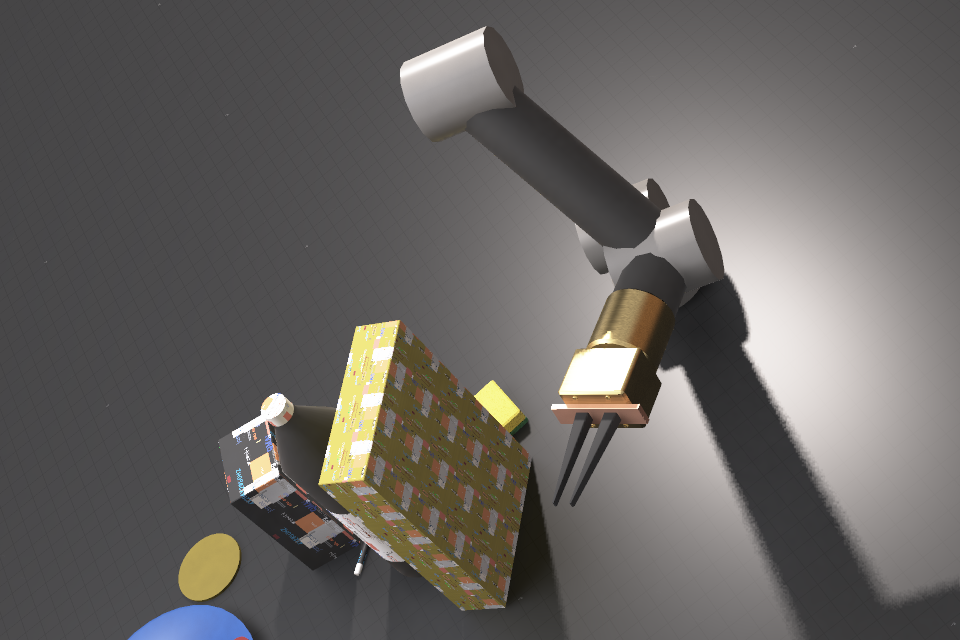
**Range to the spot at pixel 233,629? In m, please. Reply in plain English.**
Roughly 2.28 meters from the viewpoint.

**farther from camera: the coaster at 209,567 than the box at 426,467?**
yes

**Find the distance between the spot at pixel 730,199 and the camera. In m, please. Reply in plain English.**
2.29 meters from the camera.

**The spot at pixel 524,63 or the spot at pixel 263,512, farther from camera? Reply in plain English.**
The farther one is the spot at pixel 524,63.

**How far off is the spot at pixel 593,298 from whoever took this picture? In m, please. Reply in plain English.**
Somewhere near 2.31 meters.

